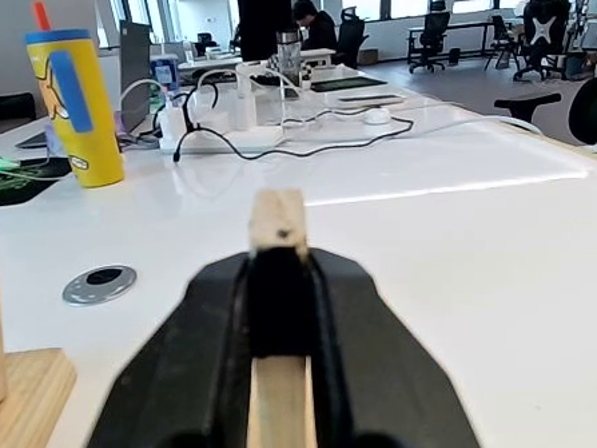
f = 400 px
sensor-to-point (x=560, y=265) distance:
29.6 centimeters
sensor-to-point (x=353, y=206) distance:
42.0 centimeters
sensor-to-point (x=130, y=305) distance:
28.1 centimeters
